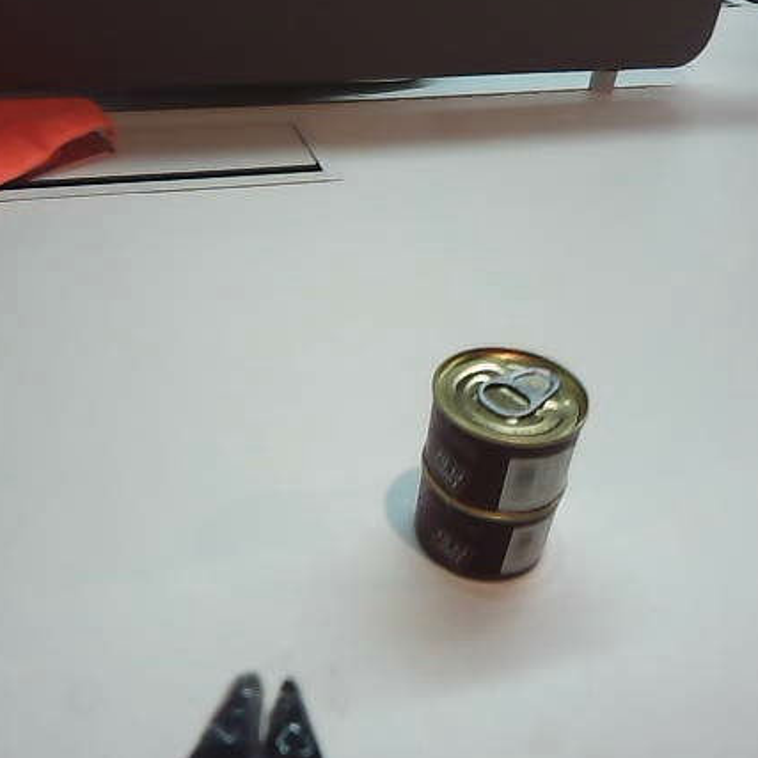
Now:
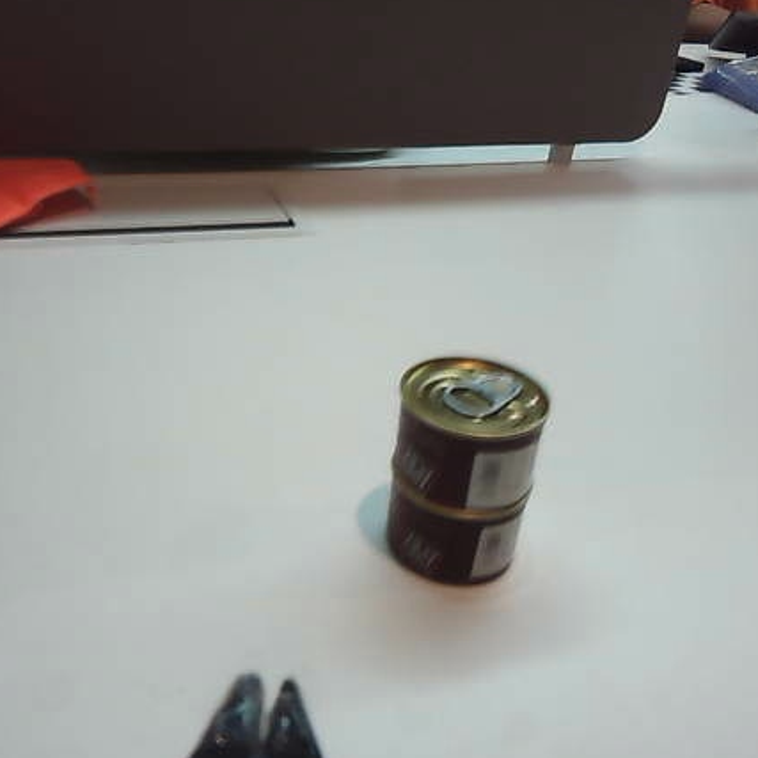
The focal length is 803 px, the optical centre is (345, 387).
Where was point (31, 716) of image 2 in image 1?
[64, 718]
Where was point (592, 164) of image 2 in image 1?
[635, 91]
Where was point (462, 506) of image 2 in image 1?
[493, 509]
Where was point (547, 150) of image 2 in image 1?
[588, 76]
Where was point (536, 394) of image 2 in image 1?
[574, 392]
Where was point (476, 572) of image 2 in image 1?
[506, 569]
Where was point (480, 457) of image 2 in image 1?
[514, 462]
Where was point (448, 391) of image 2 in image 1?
[483, 387]
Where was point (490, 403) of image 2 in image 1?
[527, 402]
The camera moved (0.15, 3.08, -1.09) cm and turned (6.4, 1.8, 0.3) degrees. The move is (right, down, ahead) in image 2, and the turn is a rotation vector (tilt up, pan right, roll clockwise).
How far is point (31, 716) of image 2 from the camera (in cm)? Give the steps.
Same point in image 1: (64, 718)
Lens distortion: small
Corrected for the turn = (64, 718) rotated by (-6.4, -1.8, -0.3) degrees = (21, 835)
Shift in y = 835 - 716 = 119 px
Pixels from centre = 835 - 387 = 448 px
Depth = (focal length * move down - pixels from centre * move ahead) / shift = (803 * 3.08 - 448 * (-1.09)) / 119 = (2473.24 - (-488.32)) / 119 = 2961.56 / 119 = 24.9 cm
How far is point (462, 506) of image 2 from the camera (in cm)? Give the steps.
Same point in image 1: (493, 509)
Lens distortion: small
Corrected for the turn = (493, 509) rotated by (-6.4, -1.8, -0.3) degrees = (471, 601)
Shift in y = 601 - 506 = 95 px
Pixels from centre = 601 - 387 = 214 px
Depth = (focal length * move down - pixels from centre * move ahead) / shift = (803 * 3.08 - 214 * (-1.09)) / 95 = (2473.24 - (-233.26)) / 95 = 2706.5 / 95 = 28.5 cm
